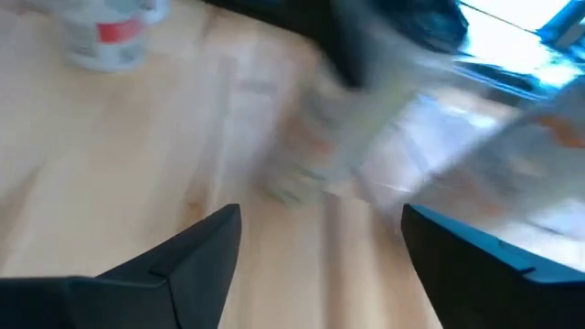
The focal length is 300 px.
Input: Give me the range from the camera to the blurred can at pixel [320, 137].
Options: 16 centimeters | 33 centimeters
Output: 16 centimeters
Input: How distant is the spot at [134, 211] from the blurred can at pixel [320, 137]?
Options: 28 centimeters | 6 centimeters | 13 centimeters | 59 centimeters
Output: 13 centimeters
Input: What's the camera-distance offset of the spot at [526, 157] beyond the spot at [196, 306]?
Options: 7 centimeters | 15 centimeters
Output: 7 centimeters
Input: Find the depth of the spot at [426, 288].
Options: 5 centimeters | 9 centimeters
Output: 9 centimeters
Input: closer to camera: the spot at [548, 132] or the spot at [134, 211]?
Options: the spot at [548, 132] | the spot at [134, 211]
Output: the spot at [548, 132]
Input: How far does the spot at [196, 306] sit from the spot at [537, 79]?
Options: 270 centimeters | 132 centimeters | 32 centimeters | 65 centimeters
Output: 65 centimeters
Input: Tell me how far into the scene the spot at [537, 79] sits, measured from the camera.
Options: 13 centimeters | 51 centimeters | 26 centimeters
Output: 51 centimeters
